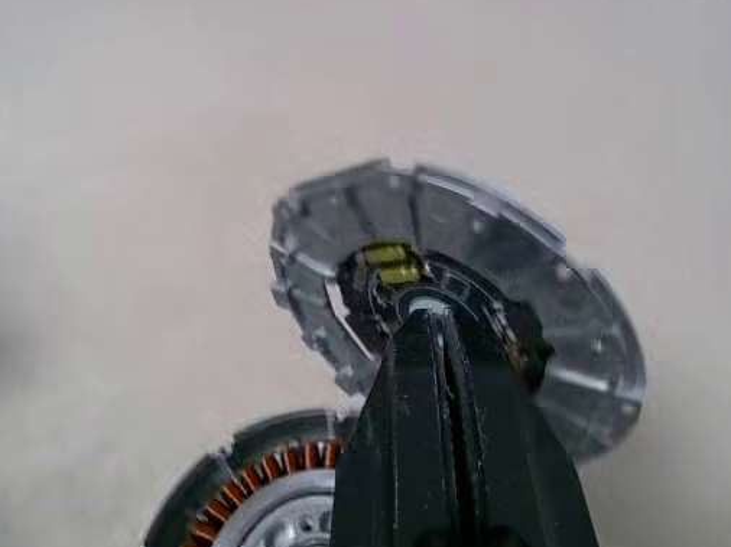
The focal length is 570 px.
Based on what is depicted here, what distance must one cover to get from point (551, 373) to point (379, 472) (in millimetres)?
54

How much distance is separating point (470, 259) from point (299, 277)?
45mm

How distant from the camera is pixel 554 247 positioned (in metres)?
0.091

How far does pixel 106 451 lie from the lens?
192 mm

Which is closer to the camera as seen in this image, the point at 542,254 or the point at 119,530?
the point at 542,254

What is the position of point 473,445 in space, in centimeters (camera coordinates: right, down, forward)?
(1.3, 2.0, 6.8)

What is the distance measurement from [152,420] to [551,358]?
0.145m

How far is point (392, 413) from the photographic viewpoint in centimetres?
7.3

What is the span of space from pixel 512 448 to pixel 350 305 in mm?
70

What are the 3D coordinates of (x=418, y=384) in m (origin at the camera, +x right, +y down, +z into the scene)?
(0.007, 0.015, 0.077)

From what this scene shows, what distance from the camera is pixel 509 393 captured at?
2.93 inches

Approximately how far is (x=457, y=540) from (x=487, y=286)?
0.170 ft

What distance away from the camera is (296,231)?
12.3 centimetres

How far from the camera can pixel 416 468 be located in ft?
0.214

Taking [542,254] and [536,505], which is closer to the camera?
[536,505]

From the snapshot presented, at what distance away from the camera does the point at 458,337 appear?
0.084m

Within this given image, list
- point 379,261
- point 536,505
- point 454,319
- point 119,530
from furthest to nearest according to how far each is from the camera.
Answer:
point 119,530 → point 379,261 → point 454,319 → point 536,505

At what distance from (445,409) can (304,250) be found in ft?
0.202

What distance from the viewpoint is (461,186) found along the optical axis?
0.306 ft

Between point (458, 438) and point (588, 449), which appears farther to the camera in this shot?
point (588, 449)

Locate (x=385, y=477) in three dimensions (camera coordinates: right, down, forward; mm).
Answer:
(2, 23, 65)

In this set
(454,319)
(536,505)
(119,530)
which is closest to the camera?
(536,505)

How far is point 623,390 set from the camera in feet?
0.330
